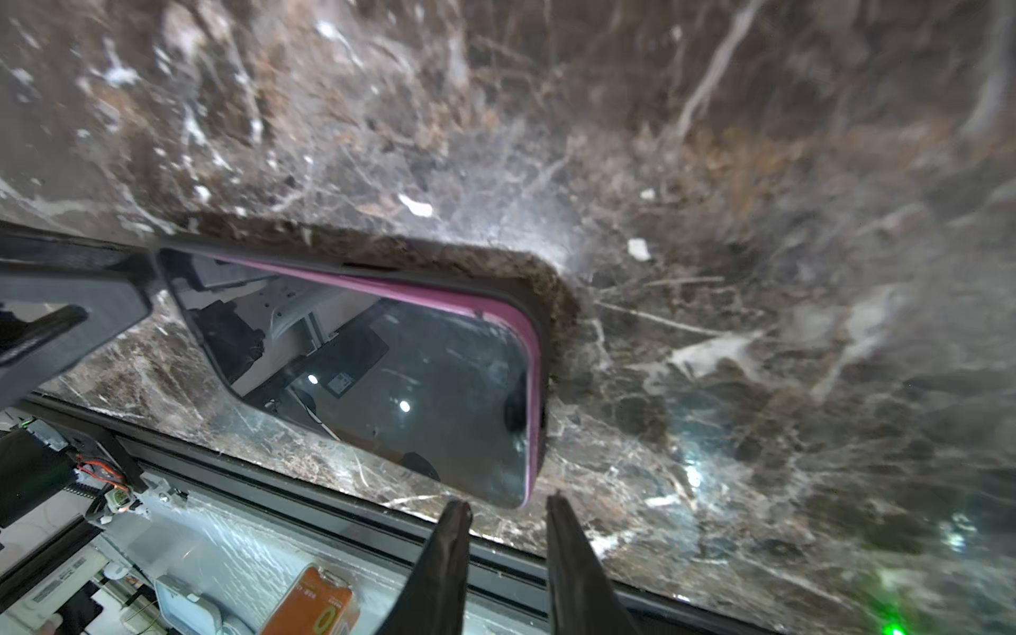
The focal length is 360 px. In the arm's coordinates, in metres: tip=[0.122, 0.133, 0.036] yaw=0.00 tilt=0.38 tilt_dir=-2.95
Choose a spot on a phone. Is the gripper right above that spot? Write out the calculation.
Phone: pixel (393, 360)
Where the gripper would land: (523, 467)
Offset right in the picture ≈ -0.042 m
Offset up in the picture ≈ 0.025 m
Picture right, in the arm's axes = (cos(yaw), sin(yaw)) = (cos(0.00), sin(0.00)) = (1.000, 0.000)
Picture up, in the arm's axes = (-sin(yaw), cos(yaw)) = (0.000, 1.000)
Move = offset right · picture right + offset up · picture up = -0.042 · (1.000, 0.000) + 0.025 · (0.000, 1.000) = (-0.042, 0.025) m
Target = tip + move = (0.122, 0.133) + (-0.042, 0.025) = (0.080, 0.158) m
Distance to move = √((-0.042)² + 0.025²) = 0.049 m
Lined up (within 0.02 m)? 0.049 ≥ 0.02, so no
